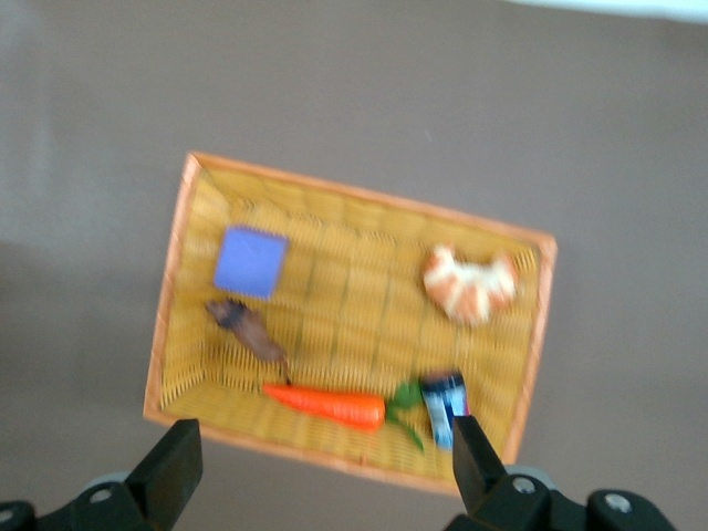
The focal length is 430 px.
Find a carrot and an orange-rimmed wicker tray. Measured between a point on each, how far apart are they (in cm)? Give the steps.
Carrot: at (357, 409), depth ≈ 47.6 cm
Orange-rimmed wicker tray: at (352, 315), depth ≈ 50.2 cm
Difference in the image plane ≈ 10.2 cm
Depth difference = 50.2 - 47.6 = 2.6 cm
Straight-line distance = √(difference in the image plane² + depth difference²) = √(10.2² + 2.6²) = 10.5 cm
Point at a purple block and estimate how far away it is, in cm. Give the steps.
Location: (249, 266)
Edges: (242, 293), (258, 231)
Span in the image = √((258 - 242)² + (293 - 231)²) = 64 px
Physical span ≈ 6.6 cm
Depth = focal length · physical span / span in the image = 430 · 6.6 / 64 = 44.3 cm
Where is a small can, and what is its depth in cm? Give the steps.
Location: (444, 389)
Edges: (429, 414), (467, 404)
Span in the image = √((467 - 429)² + (414 - 404)²) = 39 px
Physical span ≈ 4.2 cm
Depth = focal length · physical span / span in the image = 430 · 4.2 / 39 = 46.3 cm
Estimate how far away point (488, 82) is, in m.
0.50
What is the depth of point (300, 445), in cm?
45.2
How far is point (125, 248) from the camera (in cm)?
50.6
